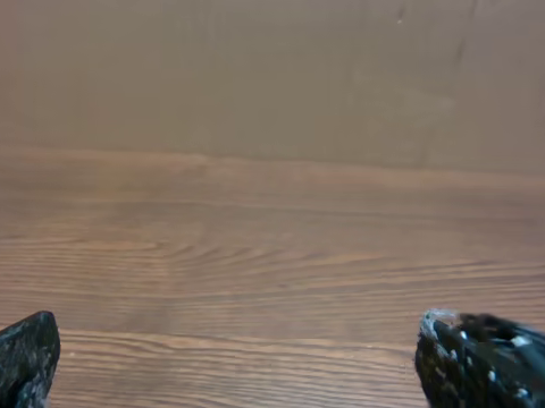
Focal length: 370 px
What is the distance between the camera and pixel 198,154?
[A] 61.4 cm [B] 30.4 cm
A
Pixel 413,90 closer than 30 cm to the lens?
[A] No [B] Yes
A
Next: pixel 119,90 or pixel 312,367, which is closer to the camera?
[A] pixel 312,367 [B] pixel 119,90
A
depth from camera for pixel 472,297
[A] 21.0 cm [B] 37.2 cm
B
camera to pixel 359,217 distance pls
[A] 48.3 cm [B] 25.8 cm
A
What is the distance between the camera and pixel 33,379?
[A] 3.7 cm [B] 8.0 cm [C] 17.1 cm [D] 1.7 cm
B
